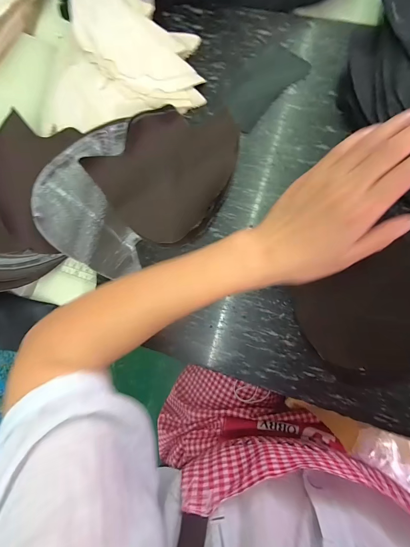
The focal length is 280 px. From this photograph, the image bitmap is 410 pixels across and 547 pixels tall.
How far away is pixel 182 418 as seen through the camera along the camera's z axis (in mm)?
457

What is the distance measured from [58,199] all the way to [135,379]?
1020 mm

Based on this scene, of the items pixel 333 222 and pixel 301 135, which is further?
pixel 301 135

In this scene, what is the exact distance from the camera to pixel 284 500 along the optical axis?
0.727 ft

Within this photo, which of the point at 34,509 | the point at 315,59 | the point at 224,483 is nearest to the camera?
the point at 34,509

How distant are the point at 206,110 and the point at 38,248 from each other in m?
0.25

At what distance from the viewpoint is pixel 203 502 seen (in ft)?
0.73

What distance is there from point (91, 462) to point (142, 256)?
8.07 inches

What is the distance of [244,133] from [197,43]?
0.12 meters

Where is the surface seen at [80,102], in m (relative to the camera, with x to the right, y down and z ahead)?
(-0.140, -0.192, 0.314)

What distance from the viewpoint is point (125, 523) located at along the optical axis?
0.18 meters

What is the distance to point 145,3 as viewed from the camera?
0.31 m

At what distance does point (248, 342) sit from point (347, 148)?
0.677 ft

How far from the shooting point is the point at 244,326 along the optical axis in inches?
12.26

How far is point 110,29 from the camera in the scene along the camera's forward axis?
298mm

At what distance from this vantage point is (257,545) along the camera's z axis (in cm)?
18.7

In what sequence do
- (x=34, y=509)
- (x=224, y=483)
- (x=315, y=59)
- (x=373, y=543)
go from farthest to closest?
(x=315, y=59) > (x=224, y=483) > (x=373, y=543) > (x=34, y=509)

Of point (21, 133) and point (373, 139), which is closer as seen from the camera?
point (373, 139)

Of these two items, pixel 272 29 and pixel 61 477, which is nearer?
pixel 61 477

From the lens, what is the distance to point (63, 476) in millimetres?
173

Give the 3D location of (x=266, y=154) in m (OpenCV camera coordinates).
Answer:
(0.068, -0.130, 0.306)

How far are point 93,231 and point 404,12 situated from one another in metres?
0.37

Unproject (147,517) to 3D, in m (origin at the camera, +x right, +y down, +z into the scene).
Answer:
(-0.039, 0.163, 0.187)
